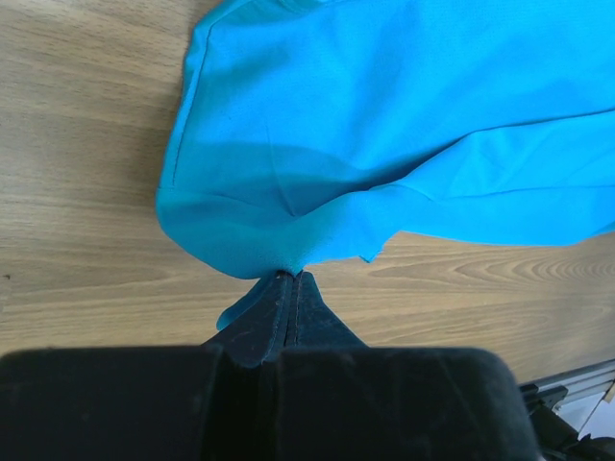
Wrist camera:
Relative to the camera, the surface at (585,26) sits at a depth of 22.7 cm.
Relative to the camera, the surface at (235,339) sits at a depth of 8.0 cm.
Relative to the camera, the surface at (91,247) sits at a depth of 18.8 cm.
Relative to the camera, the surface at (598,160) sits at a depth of 31.2 cm.
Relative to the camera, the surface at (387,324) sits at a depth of 32.6 cm.
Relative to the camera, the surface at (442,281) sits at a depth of 33.6 cm.
